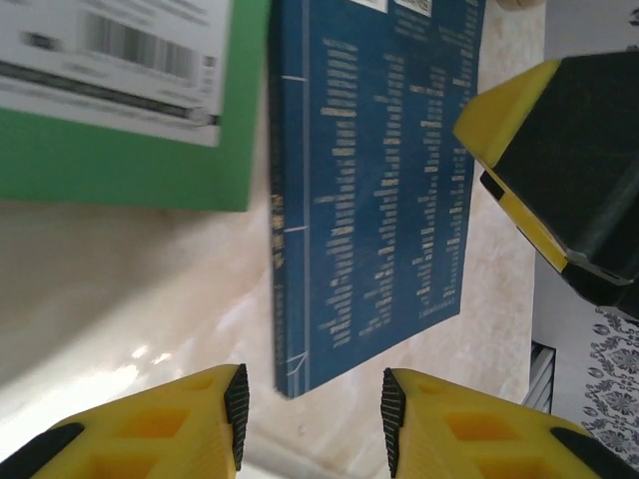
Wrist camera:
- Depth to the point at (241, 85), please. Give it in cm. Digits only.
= 10.9
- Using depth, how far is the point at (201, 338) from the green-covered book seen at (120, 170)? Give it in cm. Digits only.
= 6.1
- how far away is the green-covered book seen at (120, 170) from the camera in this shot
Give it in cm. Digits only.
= 9.0
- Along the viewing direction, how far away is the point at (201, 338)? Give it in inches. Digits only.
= 5.0
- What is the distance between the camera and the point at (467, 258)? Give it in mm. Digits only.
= 256
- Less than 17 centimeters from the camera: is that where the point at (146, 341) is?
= Yes.
